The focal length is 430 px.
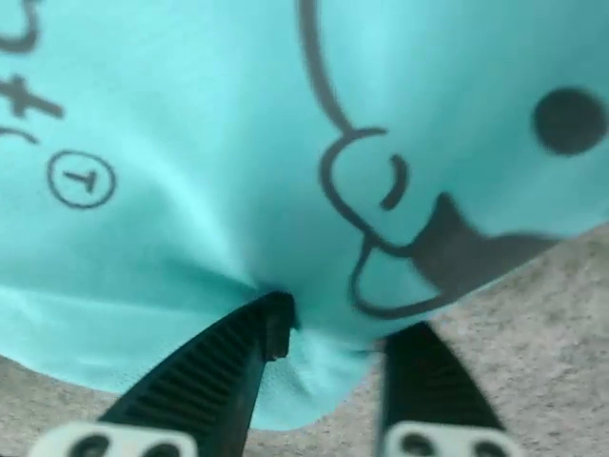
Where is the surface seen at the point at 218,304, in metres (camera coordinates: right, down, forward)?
(-0.027, 0.022, 0.123)

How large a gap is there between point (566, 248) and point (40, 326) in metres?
0.14

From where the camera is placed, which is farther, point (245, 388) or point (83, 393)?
point (83, 393)

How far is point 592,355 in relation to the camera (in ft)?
0.41

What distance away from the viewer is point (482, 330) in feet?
0.40

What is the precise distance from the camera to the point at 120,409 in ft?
0.27

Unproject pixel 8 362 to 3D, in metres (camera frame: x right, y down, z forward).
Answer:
(-0.107, 0.047, 0.150)

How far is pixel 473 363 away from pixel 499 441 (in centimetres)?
5.9

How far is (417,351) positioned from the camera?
10.2 cm

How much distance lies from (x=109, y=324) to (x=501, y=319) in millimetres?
113

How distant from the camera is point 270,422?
0.493ft

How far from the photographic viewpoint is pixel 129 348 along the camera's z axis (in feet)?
0.44

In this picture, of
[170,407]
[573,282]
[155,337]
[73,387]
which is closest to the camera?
[170,407]

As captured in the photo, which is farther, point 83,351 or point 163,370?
point 83,351

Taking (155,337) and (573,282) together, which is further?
(155,337)

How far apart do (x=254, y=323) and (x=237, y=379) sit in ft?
0.07

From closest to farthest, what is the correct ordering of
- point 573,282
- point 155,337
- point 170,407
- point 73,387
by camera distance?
point 170,407 → point 573,282 → point 155,337 → point 73,387

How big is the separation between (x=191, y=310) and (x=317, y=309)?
37mm

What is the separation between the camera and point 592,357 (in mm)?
127

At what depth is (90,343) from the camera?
0.433 ft

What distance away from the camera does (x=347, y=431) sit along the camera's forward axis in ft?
0.55

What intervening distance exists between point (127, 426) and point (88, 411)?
11.3 centimetres

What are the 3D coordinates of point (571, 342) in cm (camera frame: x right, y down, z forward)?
(7.3, 3.2, 12.2)
